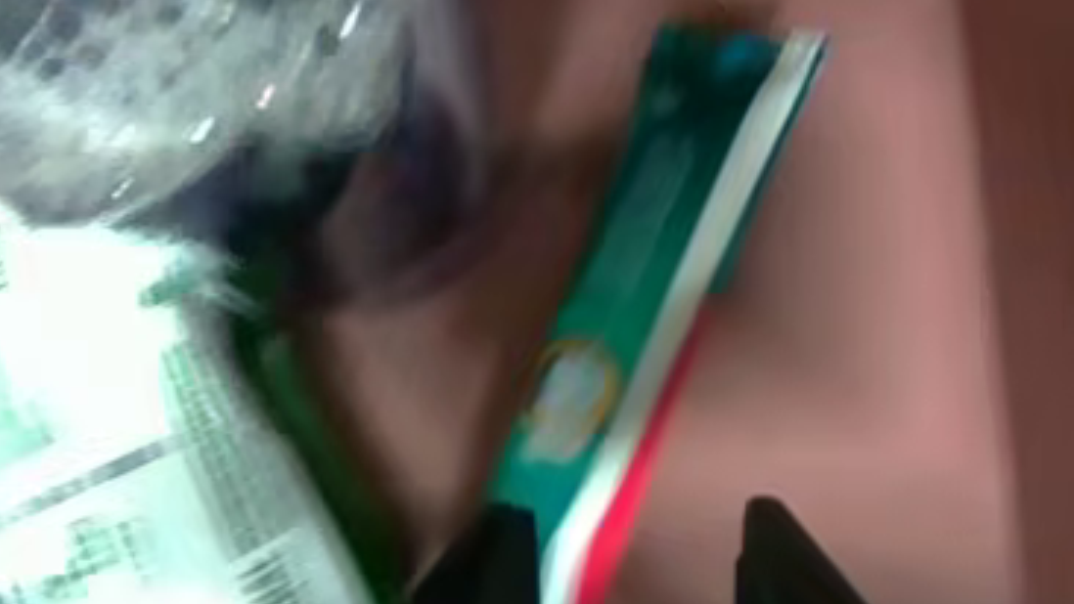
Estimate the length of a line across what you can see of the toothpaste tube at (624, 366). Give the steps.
True size ~ 2.0 cm
Edge pixels: (552, 339), (676, 386)
Size in pixels = sqrt((676 - 552)**2 + (386 - 339)**2) = 133 px
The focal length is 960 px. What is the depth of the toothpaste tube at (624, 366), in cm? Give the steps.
Distance from the camera = focal length * true size / size in pixels = 960 * 2.0 / 133 = 14.4 cm
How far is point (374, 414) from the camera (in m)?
0.162
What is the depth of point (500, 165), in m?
0.171
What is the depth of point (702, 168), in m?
0.147
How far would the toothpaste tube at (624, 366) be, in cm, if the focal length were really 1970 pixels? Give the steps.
Distance from the camera = focal length * true size / size in pixels = 1970 * 2.0 / 133 = 29.6 cm
